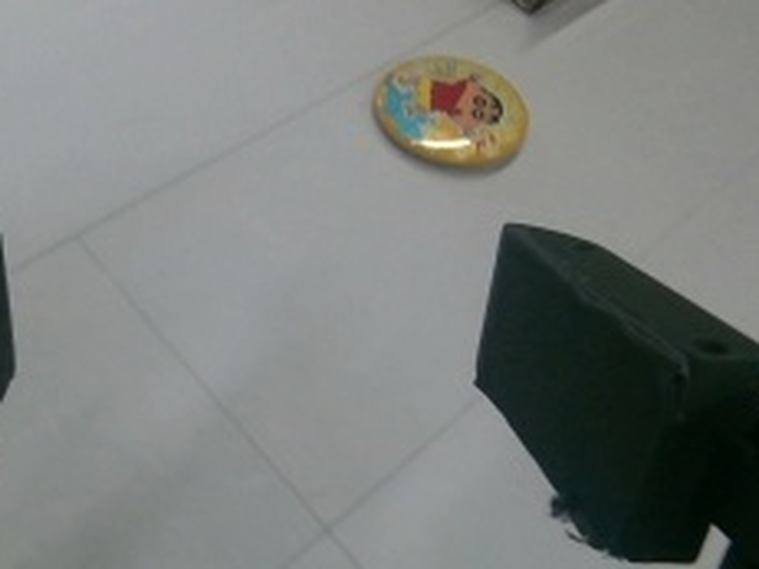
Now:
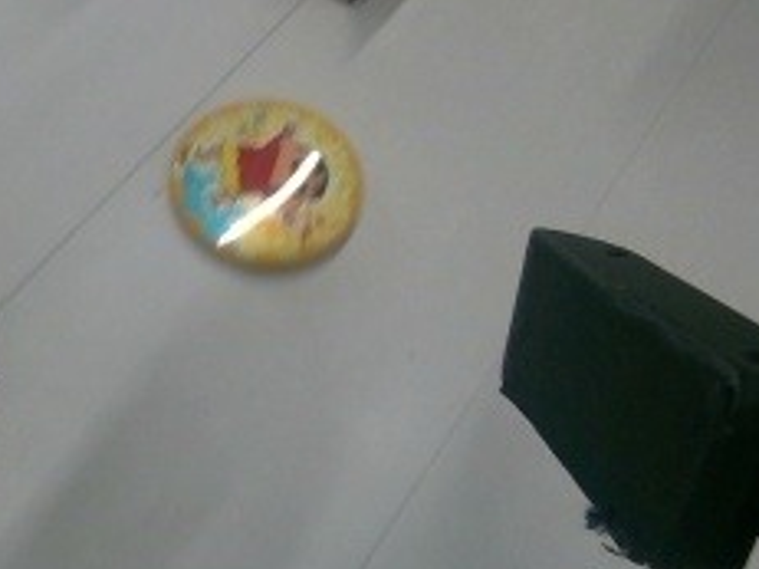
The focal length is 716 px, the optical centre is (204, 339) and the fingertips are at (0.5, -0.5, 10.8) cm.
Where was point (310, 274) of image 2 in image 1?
[477, 179]
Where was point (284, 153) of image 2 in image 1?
[469, 90]
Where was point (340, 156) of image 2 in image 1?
[512, 100]
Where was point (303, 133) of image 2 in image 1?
[485, 81]
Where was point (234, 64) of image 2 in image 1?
[433, 35]
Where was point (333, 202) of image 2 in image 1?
[504, 129]
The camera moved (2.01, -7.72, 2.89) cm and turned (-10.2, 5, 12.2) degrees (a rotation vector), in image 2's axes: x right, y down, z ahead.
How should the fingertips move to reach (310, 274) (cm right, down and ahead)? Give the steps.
In image 1: (477, 179)
Lens distortion: small
With the camera's turn undone = (477, 179) rotated by (10.2, -5, -12.2) degrees = (368, -5)
Parallax in y = -5 - 274 = -279 px
Pixels from centre = -5 - 339 = -344 px
Depth = (focal length * move down - pixels from centre * move ahead) / parallax = (716 * (-7.72) - (-344) * 2.89) / (-279) = (-5527.52 - (-994.16)) / (-279) = -4533.36 / (-279) = 16.2 cm
Right of the camera = (x - centre x) * depth / focal length = (310 - 204) * 16.2 / 716 = 2.4 cm
Down from the camera = (y - centre y) * depth / focal length = (274 - 339) * 16.2 / 716 = -1.5 cm
Offset = (right, down, depth) - fingertips = (2.4, -1.5, 16.2) - (0.5, -0.5, 10.8) = (1.9, -1.0, 5.4) cm
Would closing now pinch that exact spot? no
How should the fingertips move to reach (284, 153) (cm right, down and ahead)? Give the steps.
In image 1: (469, 90)
Lens distortion: small
With the camera's turn undone = (469, 90) rotated by (10.2, -5, -12.2) degrees = (345, -103)
Parallax in y = -103 - 153 = -256 px
Pixels from centre = -103 - 339 = -442 px
Depth = (focal length * move down - pixels from centre * move ahead) / parallax = (716 * (-7.72) - (-442) * 2.89) / (-256) = (-5527.52 - (-1277.38)) / (-256) = -4250.14 / (-256) = 16.6 cm
Right of the camera = (x - centre x) * depth / focal length = (284 - 204) * 16.6 / 716 = 1.9 cm
Down from the camera = (y - centre y) * depth / focal length = (153 - 339) * 16.6 / 716 = -4.3 cm
Offset = (right, down, depth) - fingertips = (1.9, -4.3, 16.6) - (0.5, -0.5, 10.8) = (1.4, -3.8, 5.8) cm
Would closing now pinch that exact spot? no
